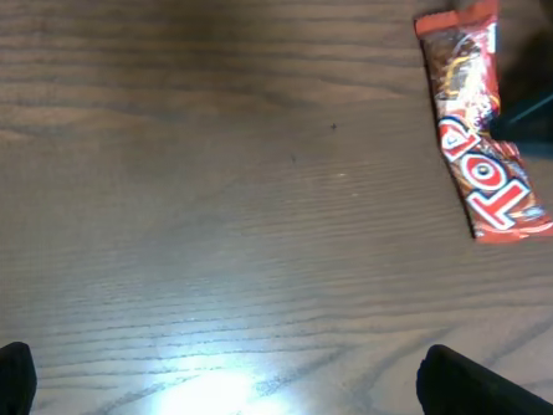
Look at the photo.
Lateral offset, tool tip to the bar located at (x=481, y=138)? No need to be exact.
My estimate is 192 mm right.
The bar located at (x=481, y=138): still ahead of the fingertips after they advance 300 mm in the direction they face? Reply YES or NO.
NO
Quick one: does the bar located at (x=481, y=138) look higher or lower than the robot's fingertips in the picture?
In the picture, the bar located at (x=481, y=138) appears higher than the robot's fingertips.
